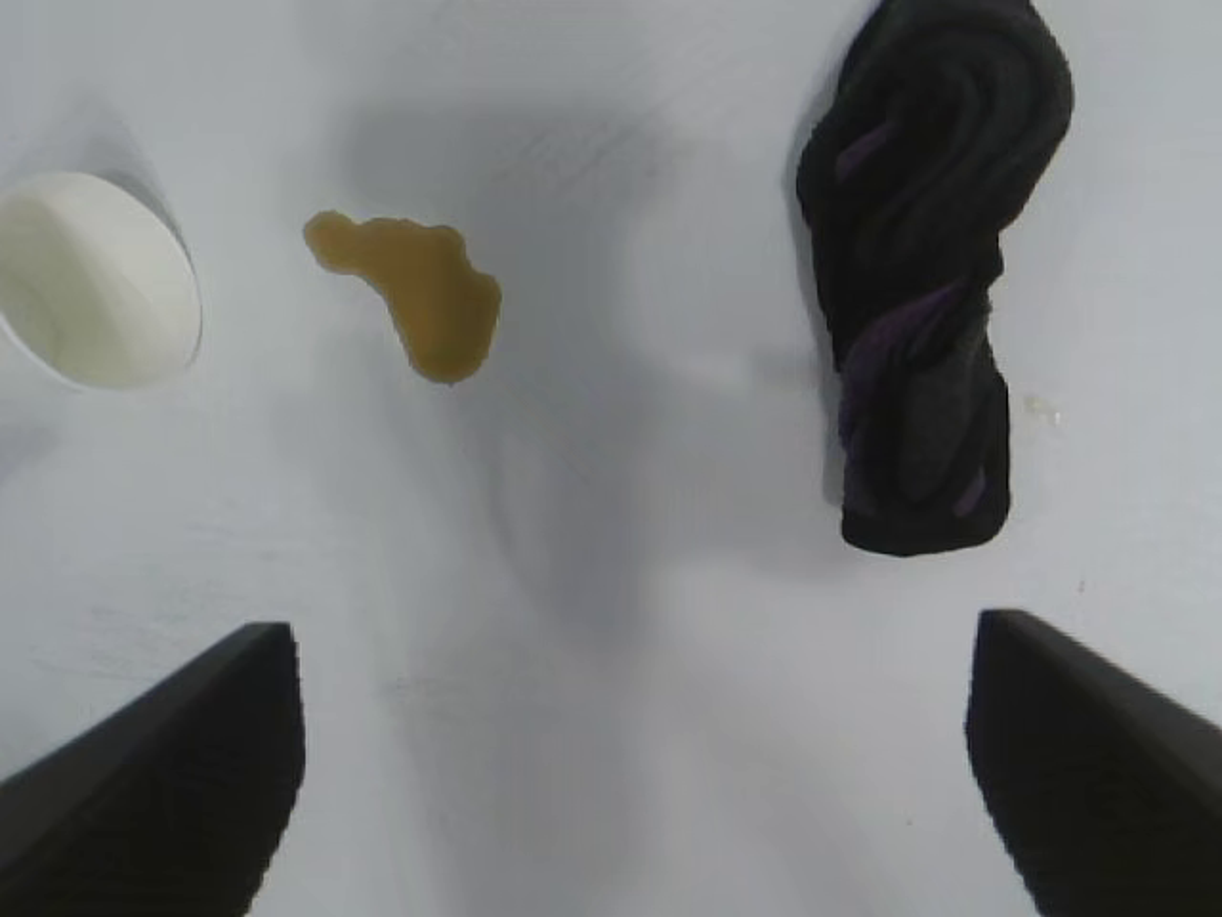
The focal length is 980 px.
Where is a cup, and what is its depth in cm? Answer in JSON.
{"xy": [100, 291], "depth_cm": 34.9}
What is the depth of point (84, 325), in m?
0.353
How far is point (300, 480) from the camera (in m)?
0.322
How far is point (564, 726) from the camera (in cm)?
28.9
